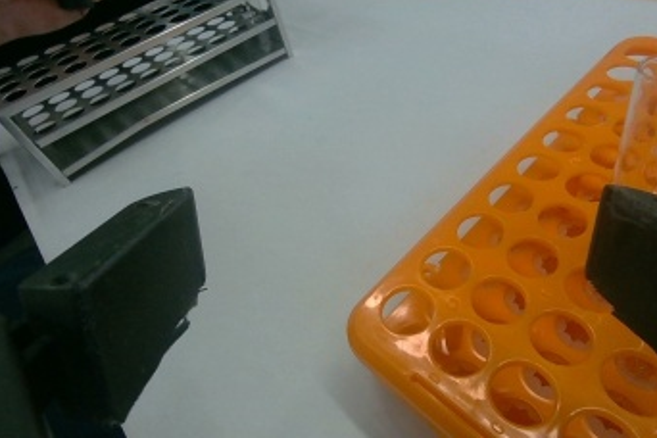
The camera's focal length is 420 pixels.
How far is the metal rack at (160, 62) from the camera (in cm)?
34.5
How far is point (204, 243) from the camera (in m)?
0.264
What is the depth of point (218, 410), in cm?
18.6
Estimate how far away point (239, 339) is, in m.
0.210
